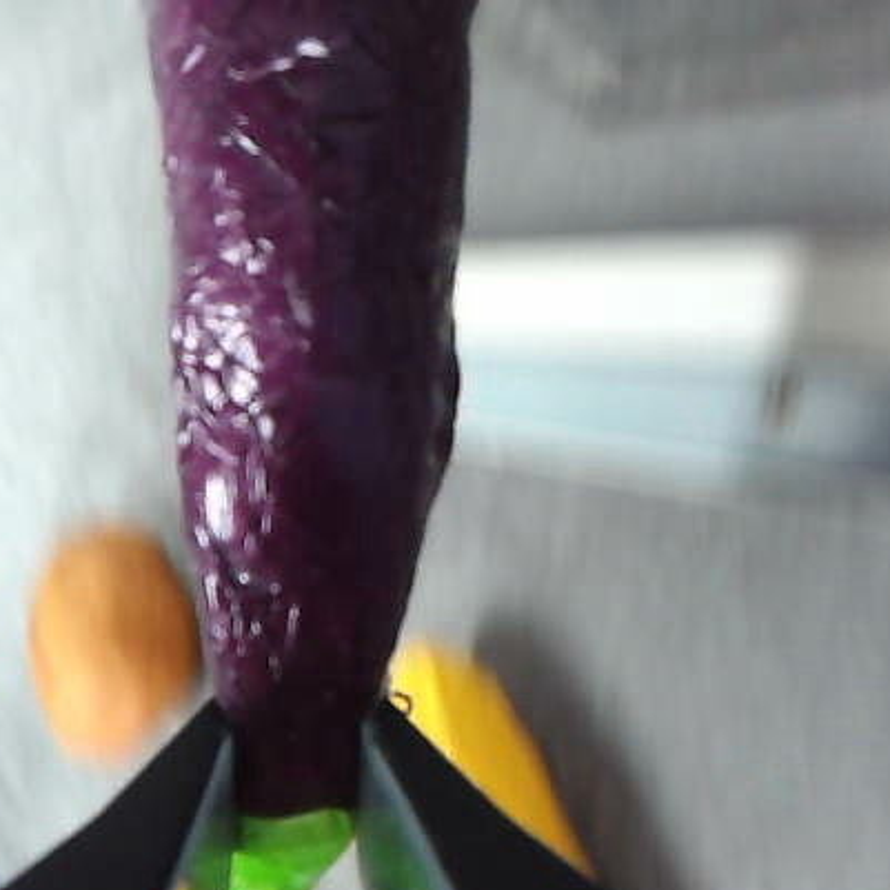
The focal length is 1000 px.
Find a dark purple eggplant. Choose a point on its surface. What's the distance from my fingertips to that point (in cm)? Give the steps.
Where the fingertips would meet: at (300, 722), depth ≈ 13.4 cm
Dark purple eggplant: at (311, 112), depth ≈ 9.1 cm
Ahead = object depth − fingertip depth = 9.1 − 13.4 = -4.3 cm
Right of the fingertips ≈ 0.1 cm
Down from the fingertips ≈ -6.4 cm
Straight-line distance = √(ahead² + right² + down²) = √((-4.3)² + 0.1² + (-6.4)²) = 7.7 cm
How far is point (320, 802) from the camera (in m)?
0.121
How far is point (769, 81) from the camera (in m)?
0.236
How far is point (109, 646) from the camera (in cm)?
36.6
